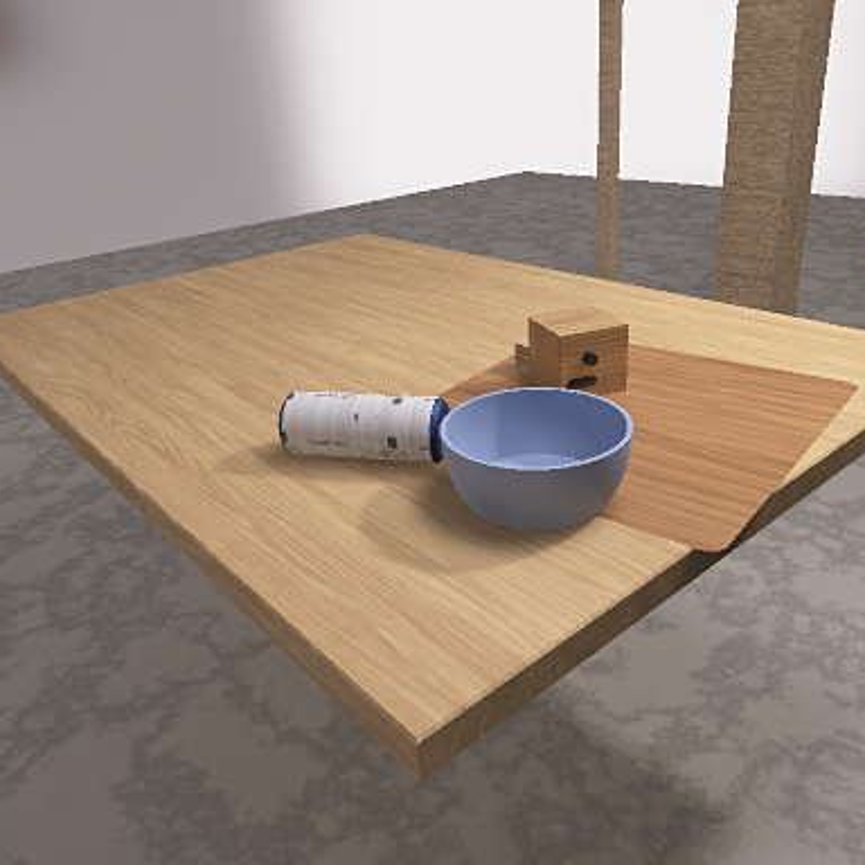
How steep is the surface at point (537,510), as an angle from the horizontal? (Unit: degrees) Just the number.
71

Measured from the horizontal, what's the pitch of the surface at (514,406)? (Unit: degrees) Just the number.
85

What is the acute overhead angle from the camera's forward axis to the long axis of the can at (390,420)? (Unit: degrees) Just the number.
73

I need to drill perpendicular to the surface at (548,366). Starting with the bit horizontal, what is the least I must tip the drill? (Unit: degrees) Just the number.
0

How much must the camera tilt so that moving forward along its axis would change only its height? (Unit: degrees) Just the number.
65

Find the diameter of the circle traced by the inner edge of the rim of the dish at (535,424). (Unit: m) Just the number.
0.129

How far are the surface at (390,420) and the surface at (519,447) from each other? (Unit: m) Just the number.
0.105

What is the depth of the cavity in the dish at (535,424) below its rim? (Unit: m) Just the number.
0.051

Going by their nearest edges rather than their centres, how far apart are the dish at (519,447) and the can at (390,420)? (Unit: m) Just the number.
0.016

